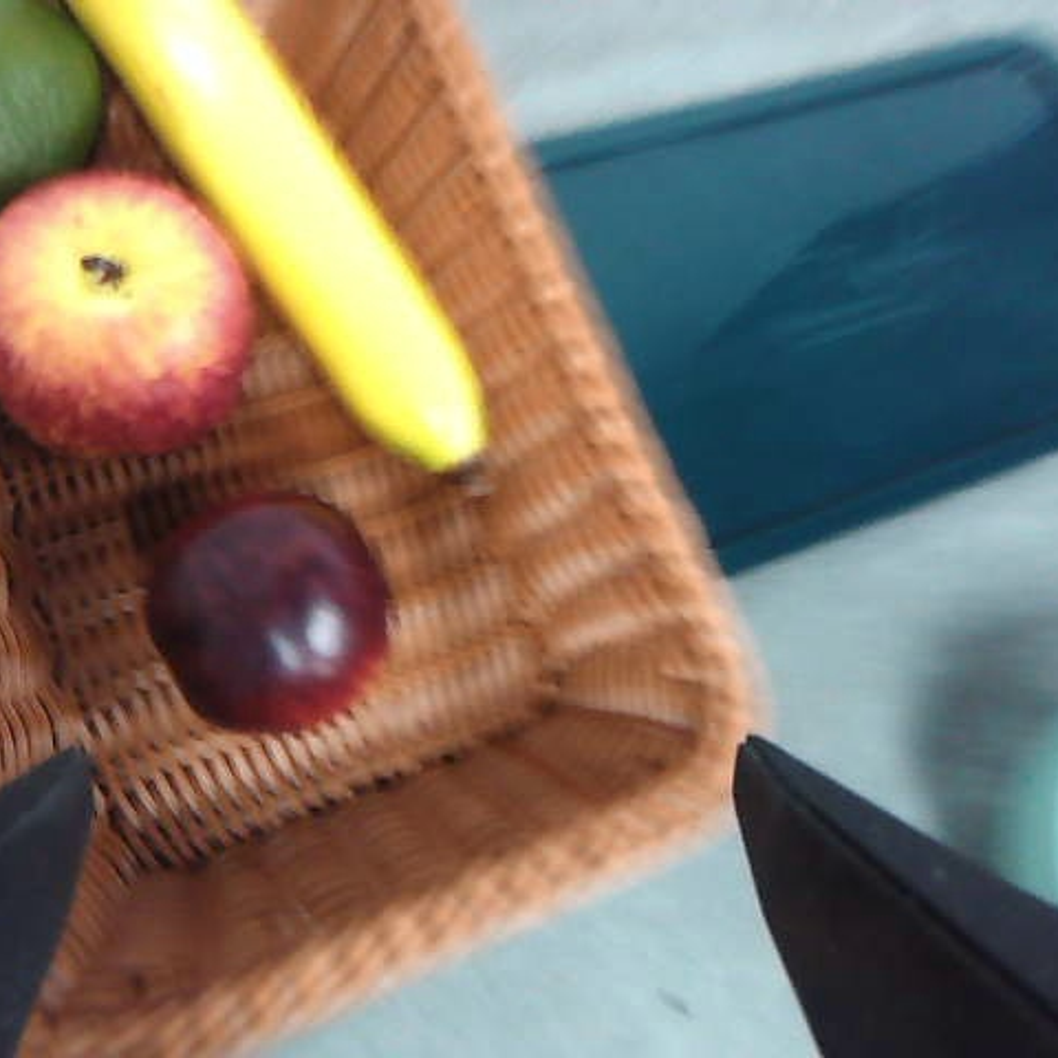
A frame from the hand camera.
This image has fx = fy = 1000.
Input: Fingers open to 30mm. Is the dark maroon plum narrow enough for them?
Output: nope
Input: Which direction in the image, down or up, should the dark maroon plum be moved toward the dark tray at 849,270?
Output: up
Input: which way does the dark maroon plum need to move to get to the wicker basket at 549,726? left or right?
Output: right
